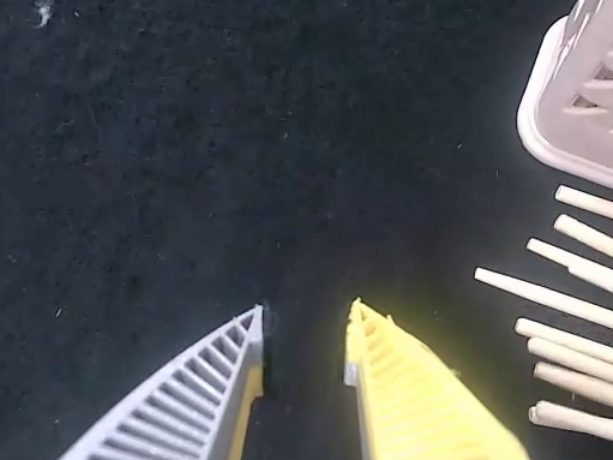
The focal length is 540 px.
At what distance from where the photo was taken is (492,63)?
0.725 feet

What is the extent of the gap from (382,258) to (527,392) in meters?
0.066

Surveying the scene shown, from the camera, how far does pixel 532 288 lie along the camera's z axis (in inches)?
7.44

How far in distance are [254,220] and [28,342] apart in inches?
3.45

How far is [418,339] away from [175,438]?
4.41 inches

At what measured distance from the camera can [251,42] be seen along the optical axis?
0.226 metres

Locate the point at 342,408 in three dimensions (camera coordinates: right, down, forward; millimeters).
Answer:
(12, 59, 180)

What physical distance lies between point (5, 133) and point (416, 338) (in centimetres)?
17.3

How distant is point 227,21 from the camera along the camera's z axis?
0.230 m

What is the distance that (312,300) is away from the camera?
192mm

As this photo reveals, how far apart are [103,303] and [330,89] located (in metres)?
0.117

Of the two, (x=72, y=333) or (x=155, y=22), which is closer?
(x=72, y=333)

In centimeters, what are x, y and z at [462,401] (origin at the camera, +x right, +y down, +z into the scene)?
(2.8, 3.1, 9.8)

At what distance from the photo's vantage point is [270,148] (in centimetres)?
21.1

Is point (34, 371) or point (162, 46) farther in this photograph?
point (162, 46)

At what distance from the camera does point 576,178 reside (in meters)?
0.202

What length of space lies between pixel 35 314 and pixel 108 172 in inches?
2.24

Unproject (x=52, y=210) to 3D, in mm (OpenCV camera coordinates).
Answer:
(-94, -7, 205)

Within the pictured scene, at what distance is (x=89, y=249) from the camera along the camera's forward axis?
200 millimetres

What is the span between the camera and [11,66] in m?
0.225

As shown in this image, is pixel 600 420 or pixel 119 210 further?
pixel 119 210
